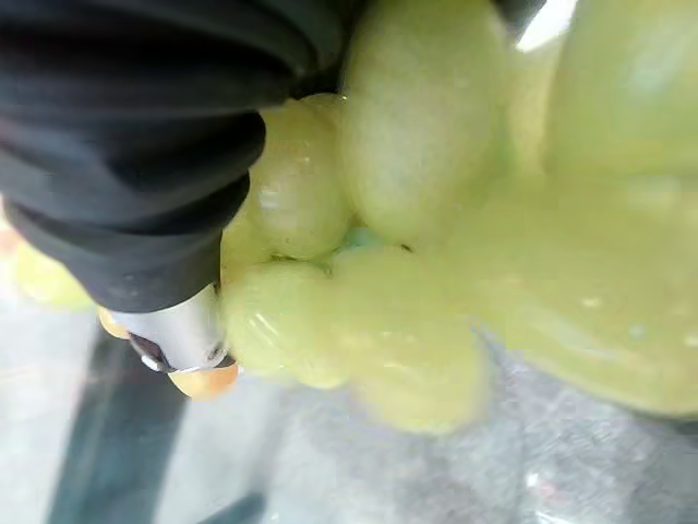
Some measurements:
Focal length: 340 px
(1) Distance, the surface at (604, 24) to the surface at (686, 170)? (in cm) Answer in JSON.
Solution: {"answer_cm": 2.6}
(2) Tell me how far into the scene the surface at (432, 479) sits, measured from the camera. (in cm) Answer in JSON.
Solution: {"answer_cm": 16.9}
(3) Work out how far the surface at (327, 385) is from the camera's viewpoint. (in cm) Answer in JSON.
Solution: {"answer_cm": 9.0}
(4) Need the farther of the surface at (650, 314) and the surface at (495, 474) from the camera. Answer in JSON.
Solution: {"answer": "surface at (495, 474)"}
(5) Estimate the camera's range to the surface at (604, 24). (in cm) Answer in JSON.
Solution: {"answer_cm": 5.3}
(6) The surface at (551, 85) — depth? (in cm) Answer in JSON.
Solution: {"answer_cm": 6.6}
